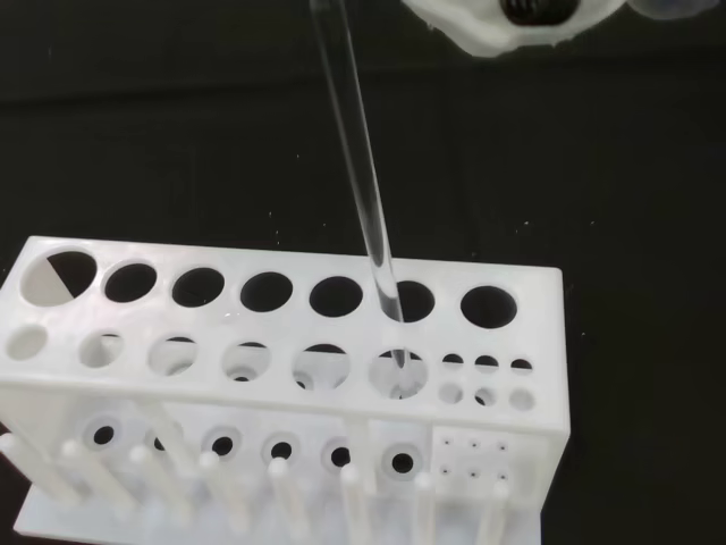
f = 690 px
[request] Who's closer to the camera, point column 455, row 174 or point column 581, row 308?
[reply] Point column 581, row 308 sits closer.
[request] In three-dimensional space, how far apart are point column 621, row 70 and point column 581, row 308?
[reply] They're about 207 mm apart.
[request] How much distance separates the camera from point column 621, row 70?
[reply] Point column 621, row 70 sits about 491 mm away.
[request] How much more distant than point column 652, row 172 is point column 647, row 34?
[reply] 81 mm more distance.
